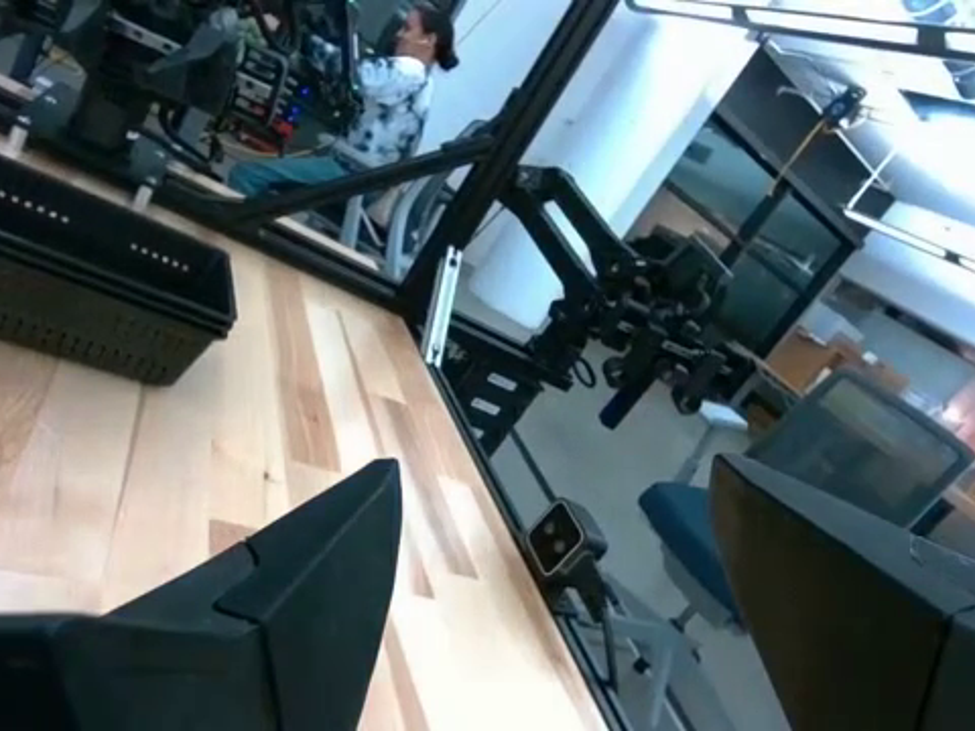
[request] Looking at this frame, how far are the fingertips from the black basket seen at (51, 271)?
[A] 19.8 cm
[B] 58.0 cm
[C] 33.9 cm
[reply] [C]
